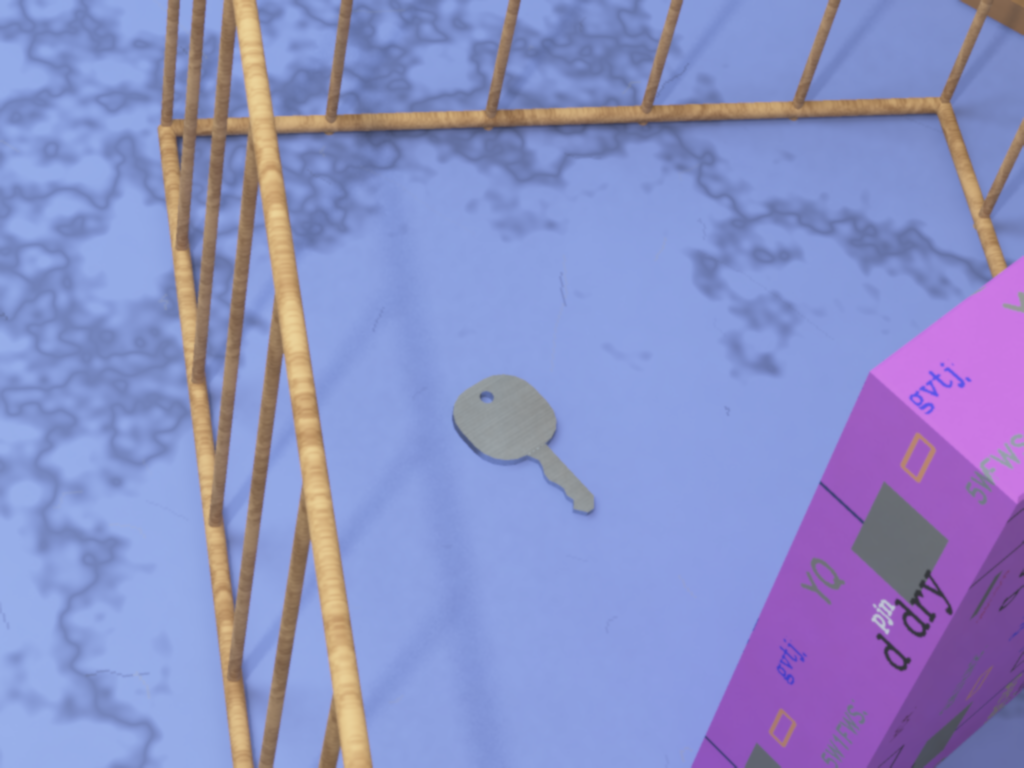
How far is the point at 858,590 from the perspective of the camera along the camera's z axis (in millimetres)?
552

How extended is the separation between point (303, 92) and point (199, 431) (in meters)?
0.131

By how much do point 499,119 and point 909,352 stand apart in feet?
0.910

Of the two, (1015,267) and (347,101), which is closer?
(1015,267)

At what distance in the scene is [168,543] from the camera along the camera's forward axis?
67.2 cm

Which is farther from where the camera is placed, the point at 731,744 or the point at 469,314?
the point at 469,314

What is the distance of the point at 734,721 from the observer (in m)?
0.620

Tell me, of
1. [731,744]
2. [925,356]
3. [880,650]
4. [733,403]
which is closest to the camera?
[925,356]

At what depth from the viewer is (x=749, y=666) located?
60.2 centimetres

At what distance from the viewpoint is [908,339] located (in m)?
0.749

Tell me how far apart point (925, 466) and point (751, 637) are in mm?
97

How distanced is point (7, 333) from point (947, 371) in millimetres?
295

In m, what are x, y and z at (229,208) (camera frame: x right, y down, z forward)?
(-0.081, -0.050, 0.739)

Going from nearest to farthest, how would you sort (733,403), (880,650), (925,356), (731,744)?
(925,356), (880,650), (731,744), (733,403)

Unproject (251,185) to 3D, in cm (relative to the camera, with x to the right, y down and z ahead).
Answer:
(-5.6, -4.3, 55.7)

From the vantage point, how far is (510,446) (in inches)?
27.65

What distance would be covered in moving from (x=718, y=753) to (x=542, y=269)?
0.171 metres

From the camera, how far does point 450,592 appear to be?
67.6cm

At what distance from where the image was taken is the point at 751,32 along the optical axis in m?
0.811

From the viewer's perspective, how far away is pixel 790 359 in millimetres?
738

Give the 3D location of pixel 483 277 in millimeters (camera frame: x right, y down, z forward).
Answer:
(-8, -31, 739)

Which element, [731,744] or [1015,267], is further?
[731,744]

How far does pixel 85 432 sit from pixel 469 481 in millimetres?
104
